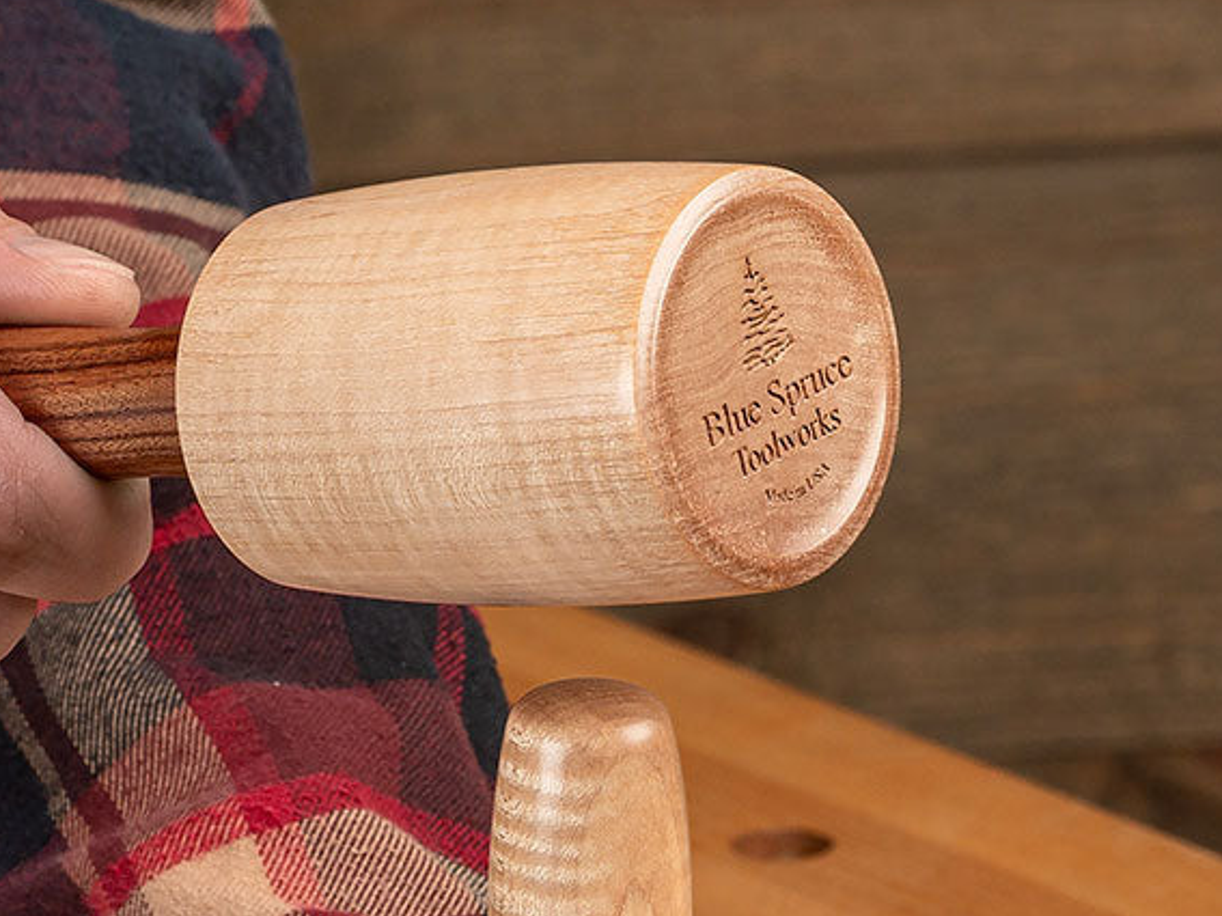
**width of the wooden mallet? Use centimeters. Return JSON.**
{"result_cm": 6.1}

**Estimate the camera's range to the wooden mallet. Use centimeters. Return JSON.**
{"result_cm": 85.2}

